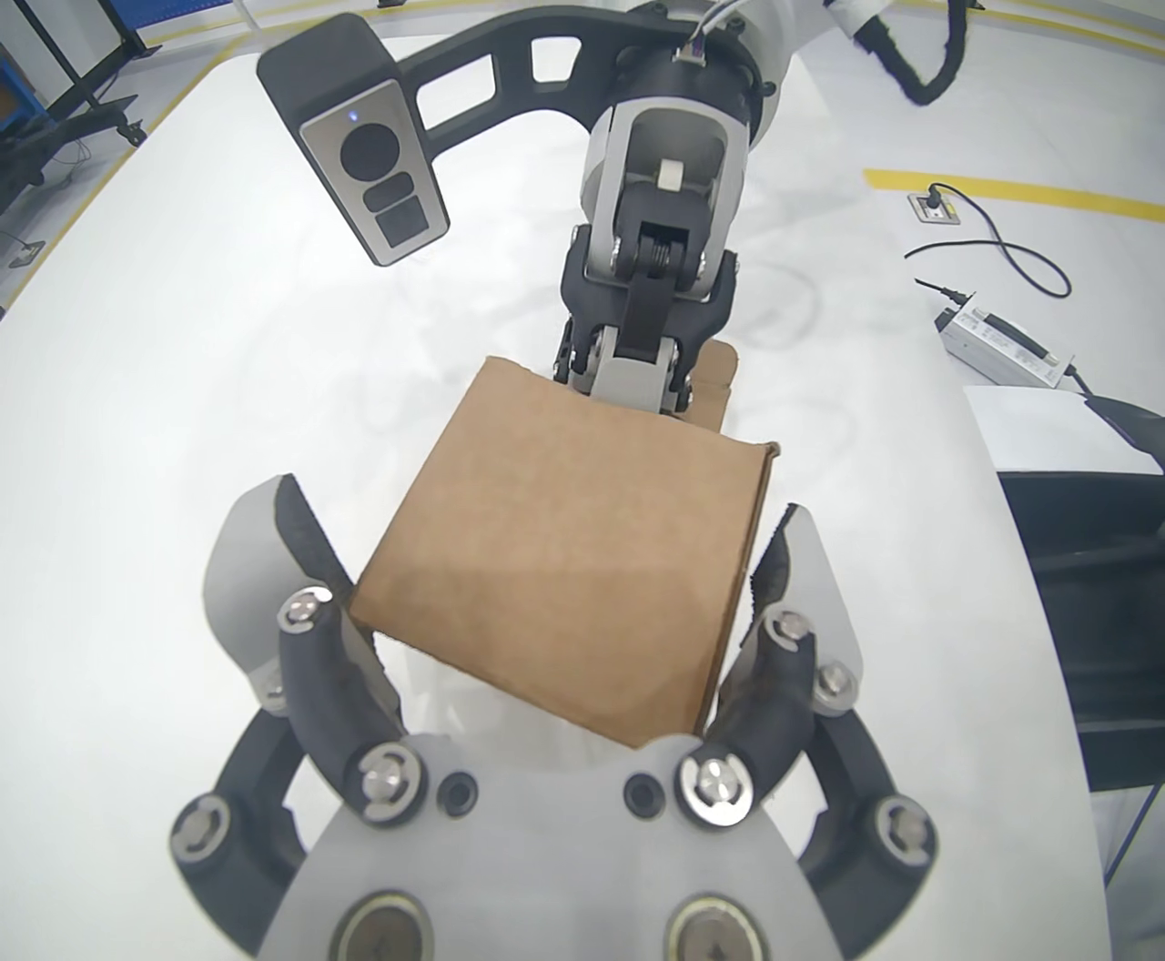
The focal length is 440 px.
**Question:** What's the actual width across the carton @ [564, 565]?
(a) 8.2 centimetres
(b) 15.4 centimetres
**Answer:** (a)

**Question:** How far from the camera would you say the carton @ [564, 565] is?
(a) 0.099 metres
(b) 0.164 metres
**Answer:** (a)

